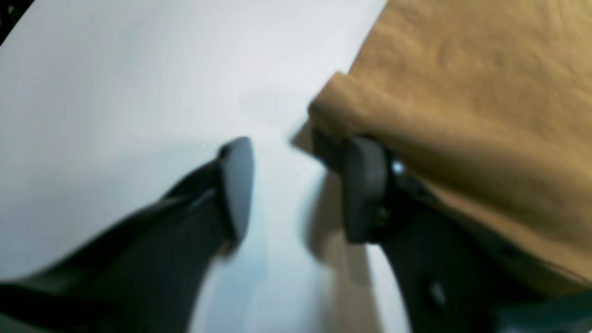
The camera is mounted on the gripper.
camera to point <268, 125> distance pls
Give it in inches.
5.1 inches
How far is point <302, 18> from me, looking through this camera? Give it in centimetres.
14.6 centimetres
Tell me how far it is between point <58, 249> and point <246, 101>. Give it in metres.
0.110 metres
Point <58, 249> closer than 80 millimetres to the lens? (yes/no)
No
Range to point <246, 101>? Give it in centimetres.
13.3 centimetres
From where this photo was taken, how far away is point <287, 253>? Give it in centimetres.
11.7 centimetres
